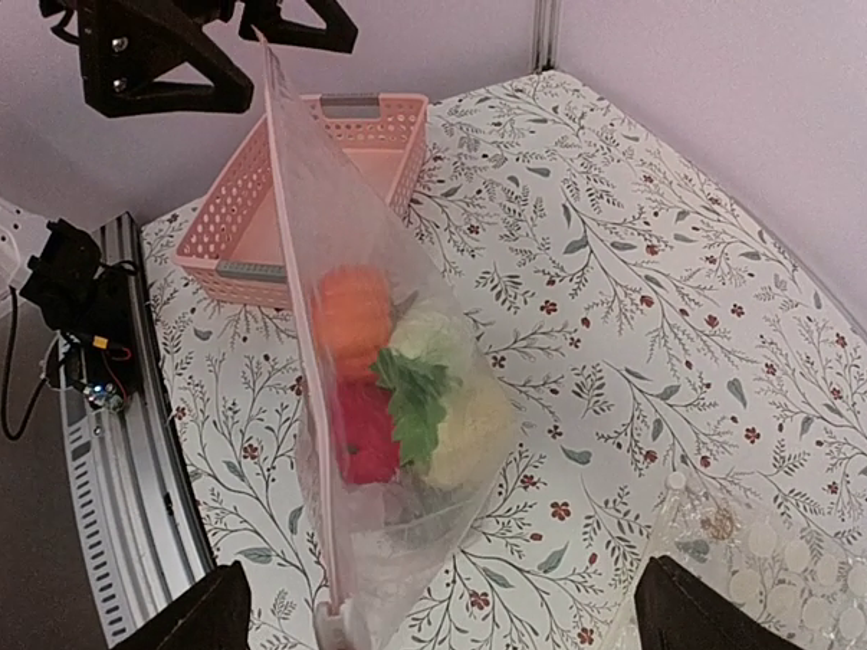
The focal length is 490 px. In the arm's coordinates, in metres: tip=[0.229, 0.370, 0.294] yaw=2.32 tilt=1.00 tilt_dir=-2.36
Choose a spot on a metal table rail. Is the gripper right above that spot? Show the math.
Metal table rail: at (132, 475)
Spot straight below the gripper: (464, 611)
Error right in the image ≈ -0.313 m
Error up in the image ≈ 0.105 m
Image right, in the arm's axes = (cos(yaw), sin(yaw)) = (cos(2.32), sin(2.32)) = (-0.681, 0.732)
Image up, in the arm's axes = (-sin(yaw), cos(yaw)) = (-0.732, -0.681)
Move = error right * image right + error up * image up = -0.313 * (-0.681, 0.732) + 0.105 * (-0.732, -0.681) = (0.136, -0.301) m
Goal = tip + move = (0.229, 0.370) + (0.136, -0.301) = (0.365, 0.069) m
Length of the move = sqrt(0.136^2 + (-0.301)^2) = 0.330 m
Lined up (within 0.02 m)? 0.330 >= 0.02, so no
